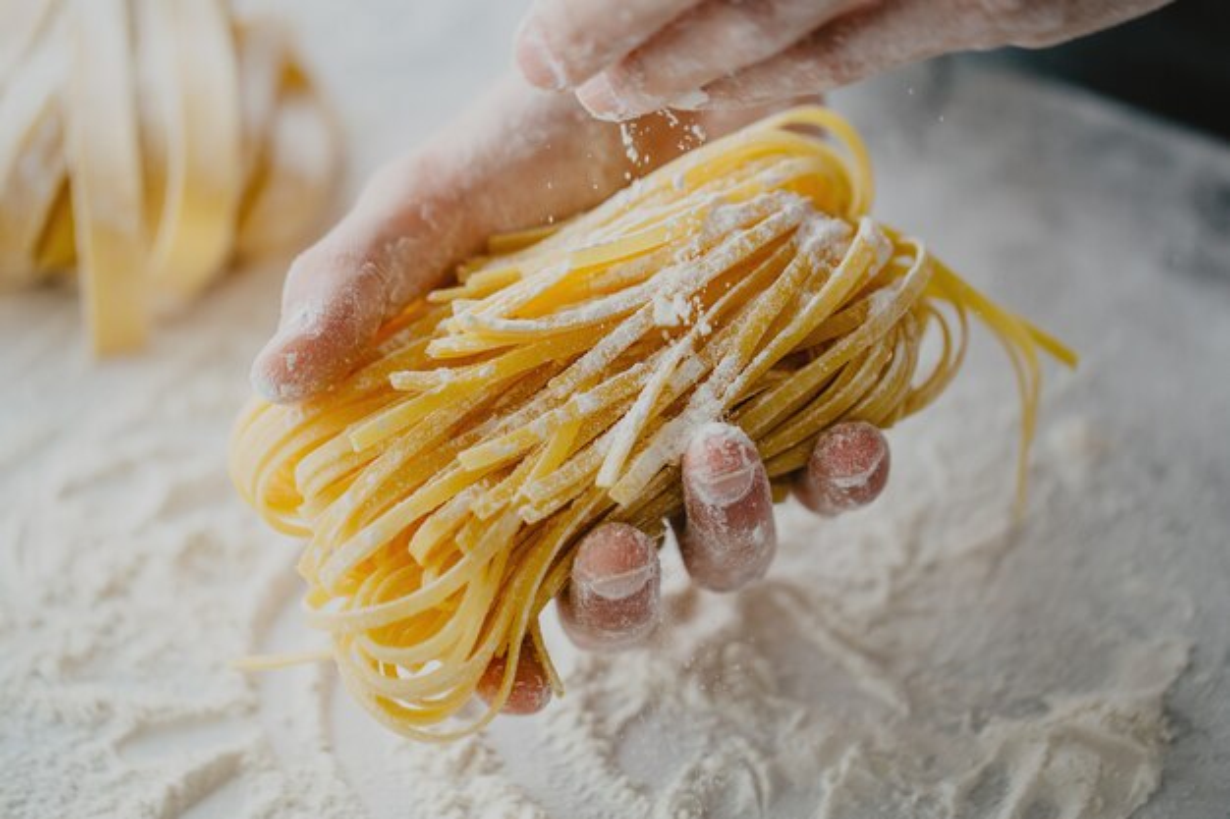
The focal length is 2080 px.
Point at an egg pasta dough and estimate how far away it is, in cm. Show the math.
Position in the image: (598, 397)
Edges: (303, 574), (893, 232)
Apparent size = sqrt((893 - 303)^2 + (574 - 232)^2) = 682 px
True size: about 12.8 cm
Depth = focal length * true size / apparent size = 2080 * 12.8 / 682 = 39.0 cm
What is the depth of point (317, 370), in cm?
38.6
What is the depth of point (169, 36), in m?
0.541
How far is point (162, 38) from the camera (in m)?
0.542
